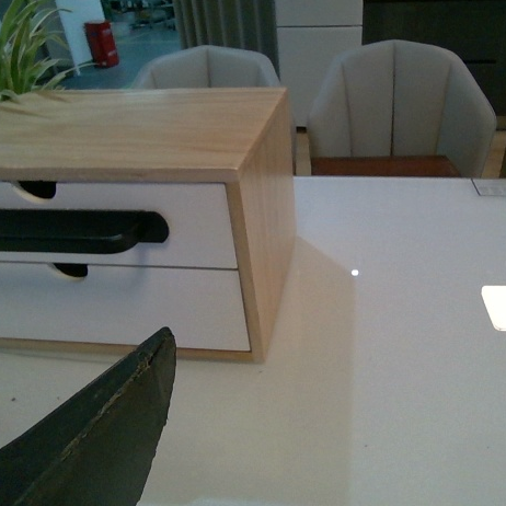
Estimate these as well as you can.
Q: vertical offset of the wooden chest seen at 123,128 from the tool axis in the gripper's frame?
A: Down 4.2cm.
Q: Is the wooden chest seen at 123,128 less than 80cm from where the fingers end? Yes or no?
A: Yes.
